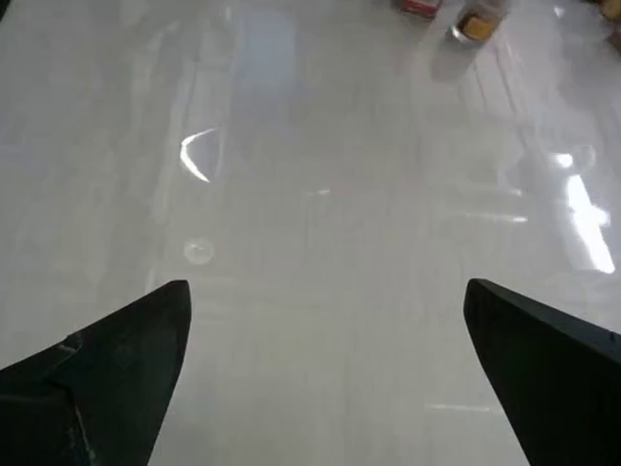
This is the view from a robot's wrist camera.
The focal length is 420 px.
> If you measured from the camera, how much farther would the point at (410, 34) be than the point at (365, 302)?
It's 15.0 cm farther away.
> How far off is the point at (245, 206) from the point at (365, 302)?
10.2 cm
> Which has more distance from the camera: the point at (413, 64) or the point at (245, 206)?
Looks like the point at (413, 64).
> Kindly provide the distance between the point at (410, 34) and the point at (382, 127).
I get 14.0 cm.
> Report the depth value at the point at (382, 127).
I'd estimate 35.3 cm.
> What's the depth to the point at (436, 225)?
It's roughly 32.0 cm from the lens.
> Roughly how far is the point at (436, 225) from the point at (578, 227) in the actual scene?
About 13.8 cm, straight-line.
